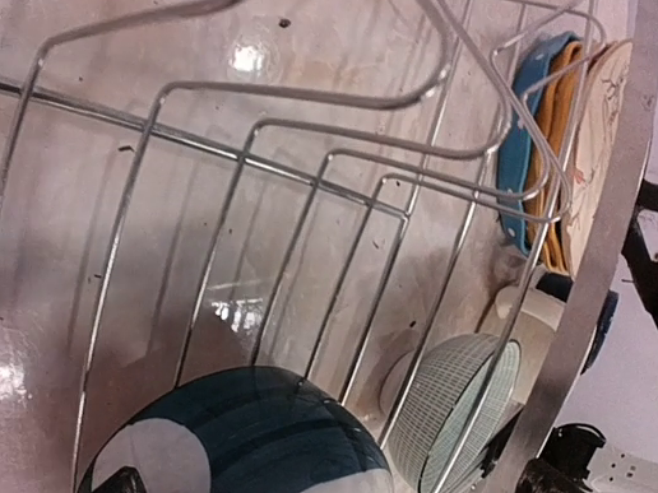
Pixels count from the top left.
The depth of the bowl near (x=248, y=473) is 9.6cm.
The point at (x=561, y=241) lies at a distance from the bowl near (x=248, y=473) of about 26.9cm.
Between the point at (x=420, y=166) and the point at (x=515, y=260), the distance is 19.1cm.
From the viewpoint of this photo, the point at (x=561, y=241) is 28.6cm away.
As far as I can tell, the point at (x=121, y=489) is 8.0cm from the camera.
